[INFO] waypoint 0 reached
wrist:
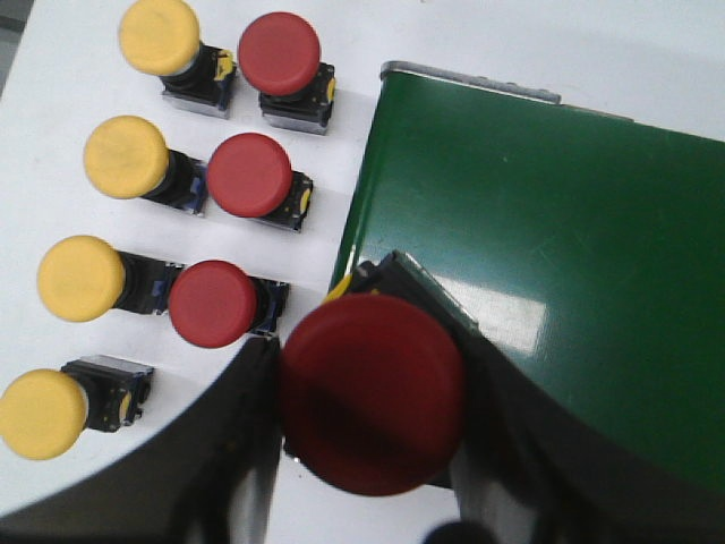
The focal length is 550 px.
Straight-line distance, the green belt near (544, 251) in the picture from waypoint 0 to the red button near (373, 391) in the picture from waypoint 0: 16 centimeters.
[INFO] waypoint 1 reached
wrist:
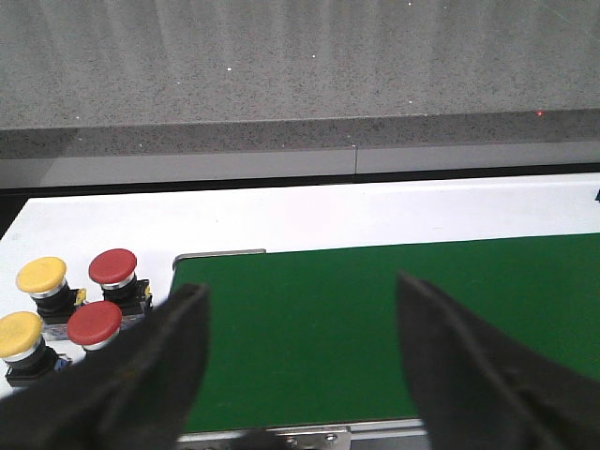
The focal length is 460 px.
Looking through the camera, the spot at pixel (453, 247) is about 40 centimeters away.
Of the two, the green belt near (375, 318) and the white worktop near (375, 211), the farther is the white worktop.
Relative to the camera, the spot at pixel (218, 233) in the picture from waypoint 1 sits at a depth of 52 centimeters.
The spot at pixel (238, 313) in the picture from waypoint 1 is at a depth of 35 centimeters.
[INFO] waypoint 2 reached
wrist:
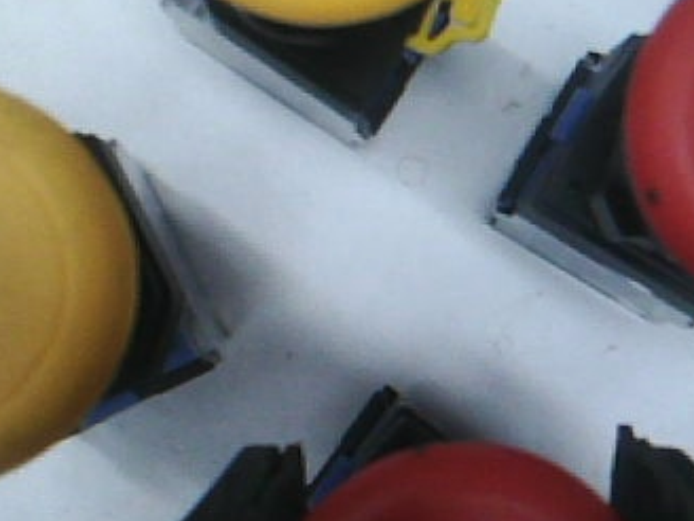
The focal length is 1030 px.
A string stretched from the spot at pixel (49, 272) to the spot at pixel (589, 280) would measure 10 centimeters.
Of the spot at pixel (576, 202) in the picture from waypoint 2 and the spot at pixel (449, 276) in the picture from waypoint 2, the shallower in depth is the spot at pixel (576, 202) in the picture from waypoint 2.
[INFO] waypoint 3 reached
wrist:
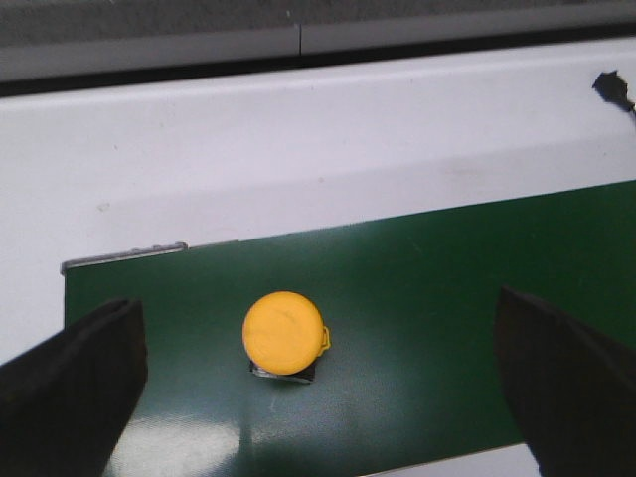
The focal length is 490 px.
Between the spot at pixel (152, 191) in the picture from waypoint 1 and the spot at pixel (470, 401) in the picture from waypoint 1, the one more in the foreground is the spot at pixel (470, 401) in the picture from waypoint 1.
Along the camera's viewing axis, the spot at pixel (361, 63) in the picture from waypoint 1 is 65 centimeters out.
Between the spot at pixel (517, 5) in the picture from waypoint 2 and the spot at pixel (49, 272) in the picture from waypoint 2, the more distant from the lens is the spot at pixel (517, 5) in the picture from waypoint 2.
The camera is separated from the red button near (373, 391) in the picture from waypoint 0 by 11 centimeters.
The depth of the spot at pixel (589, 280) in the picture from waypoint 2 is 17 centimeters.
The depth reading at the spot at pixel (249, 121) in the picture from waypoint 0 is 33 centimeters.
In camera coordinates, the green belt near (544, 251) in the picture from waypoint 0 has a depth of 24 centimeters.
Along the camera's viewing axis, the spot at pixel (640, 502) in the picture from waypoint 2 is 12 centimeters out.
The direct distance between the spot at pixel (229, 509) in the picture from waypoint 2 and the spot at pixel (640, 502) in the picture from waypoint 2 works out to 5 centimeters.
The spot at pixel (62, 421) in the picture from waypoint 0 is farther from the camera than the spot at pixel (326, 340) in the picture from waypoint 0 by 13 centimeters.
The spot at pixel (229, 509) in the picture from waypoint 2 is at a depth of 10 centimeters.
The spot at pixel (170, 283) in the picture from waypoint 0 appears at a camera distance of 30 centimeters.
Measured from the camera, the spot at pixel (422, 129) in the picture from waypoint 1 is 54 centimeters away.
